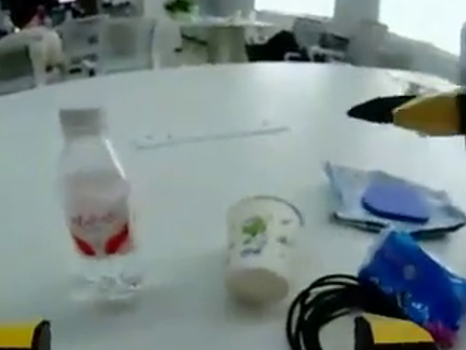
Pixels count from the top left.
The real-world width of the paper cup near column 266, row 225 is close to 0.06 m.
